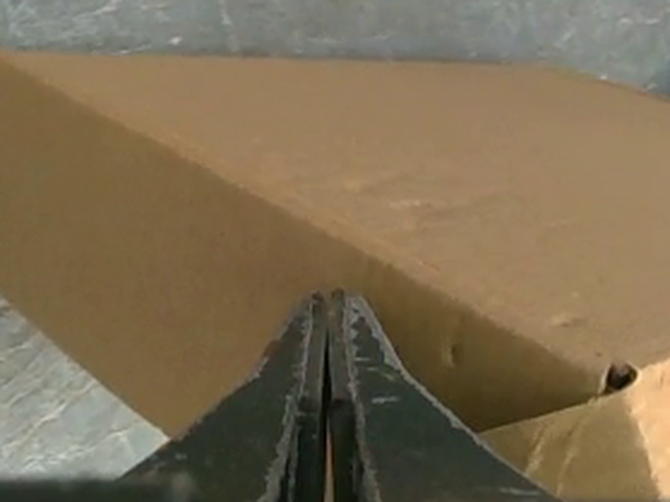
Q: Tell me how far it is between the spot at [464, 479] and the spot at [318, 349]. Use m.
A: About 0.043 m.
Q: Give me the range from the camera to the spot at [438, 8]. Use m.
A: About 0.398 m.
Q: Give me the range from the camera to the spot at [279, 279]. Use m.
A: About 0.165 m.
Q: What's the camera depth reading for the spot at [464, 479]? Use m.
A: About 0.081 m.
